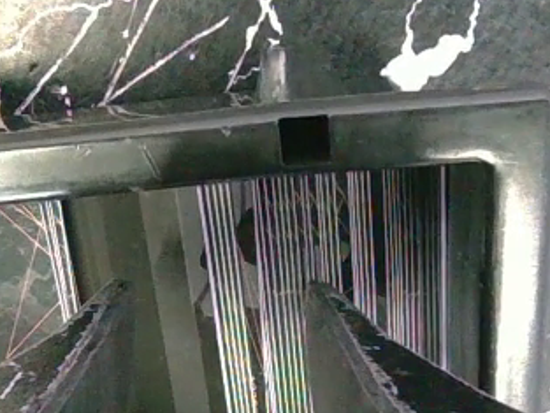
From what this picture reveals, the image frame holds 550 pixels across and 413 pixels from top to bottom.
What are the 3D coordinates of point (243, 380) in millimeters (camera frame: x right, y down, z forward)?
(-9, 46, 181)

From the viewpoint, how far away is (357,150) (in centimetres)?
10.1

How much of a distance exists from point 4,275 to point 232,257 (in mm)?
63

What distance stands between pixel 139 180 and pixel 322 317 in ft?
0.14

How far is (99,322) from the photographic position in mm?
115

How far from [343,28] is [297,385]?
3.61 inches

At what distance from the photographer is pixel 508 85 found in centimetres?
17.3

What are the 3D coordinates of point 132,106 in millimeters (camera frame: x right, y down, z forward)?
(-36, -25, 173)

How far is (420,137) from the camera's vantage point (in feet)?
0.33

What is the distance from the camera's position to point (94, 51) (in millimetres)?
170

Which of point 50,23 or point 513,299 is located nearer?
point 513,299

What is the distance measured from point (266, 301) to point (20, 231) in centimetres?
6.6

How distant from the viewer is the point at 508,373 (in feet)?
0.38

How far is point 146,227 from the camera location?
0.569 ft

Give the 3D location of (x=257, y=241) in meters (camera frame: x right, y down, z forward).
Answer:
(-0.004, 0.009, 0.167)

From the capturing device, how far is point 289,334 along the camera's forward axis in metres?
0.18

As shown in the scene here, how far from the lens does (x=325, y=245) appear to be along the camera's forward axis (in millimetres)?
165

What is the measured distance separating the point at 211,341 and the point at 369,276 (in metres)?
0.05

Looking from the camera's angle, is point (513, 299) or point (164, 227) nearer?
point (513, 299)

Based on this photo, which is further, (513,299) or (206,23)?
(206,23)

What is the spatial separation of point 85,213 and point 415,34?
9.3 cm
